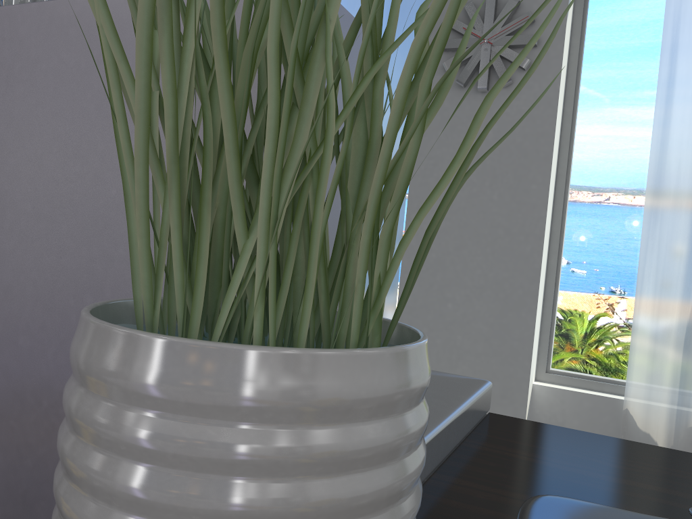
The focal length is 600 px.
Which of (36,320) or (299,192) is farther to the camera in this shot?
(36,320)

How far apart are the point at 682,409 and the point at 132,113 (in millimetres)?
3163

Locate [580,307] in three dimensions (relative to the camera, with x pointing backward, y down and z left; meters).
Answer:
(-3.23, 0.26, -1.27)

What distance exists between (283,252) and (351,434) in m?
0.08

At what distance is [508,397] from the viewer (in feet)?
10.2

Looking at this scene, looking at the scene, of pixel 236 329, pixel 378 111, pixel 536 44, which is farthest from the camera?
pixel 536 44

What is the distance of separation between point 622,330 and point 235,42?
3.29 m

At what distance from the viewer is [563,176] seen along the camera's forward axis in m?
3.25

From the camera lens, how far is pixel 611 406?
9.98ft

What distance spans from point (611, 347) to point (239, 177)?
10.9ft

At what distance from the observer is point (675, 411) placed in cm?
284

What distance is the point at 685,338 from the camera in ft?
9.25

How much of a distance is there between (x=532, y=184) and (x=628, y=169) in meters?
0.54

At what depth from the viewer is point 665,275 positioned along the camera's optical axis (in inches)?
114

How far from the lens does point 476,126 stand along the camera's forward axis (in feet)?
0.71

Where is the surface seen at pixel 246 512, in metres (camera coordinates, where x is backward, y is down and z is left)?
(-0.18, 0.08, 0.03)

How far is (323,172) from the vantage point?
0.20 meters

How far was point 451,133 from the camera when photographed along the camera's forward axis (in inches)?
128

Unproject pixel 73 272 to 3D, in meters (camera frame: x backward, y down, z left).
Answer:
(-0.44, 0.01, 0.20)

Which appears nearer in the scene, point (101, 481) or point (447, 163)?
point (101, 481)

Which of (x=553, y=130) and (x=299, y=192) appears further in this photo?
(x=553, y=130)

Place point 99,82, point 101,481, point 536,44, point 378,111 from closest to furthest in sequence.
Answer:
1. point 101,481
2. point 378,111
3. point 99,82
4. point 536,44

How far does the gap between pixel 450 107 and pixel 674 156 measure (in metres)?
1.13
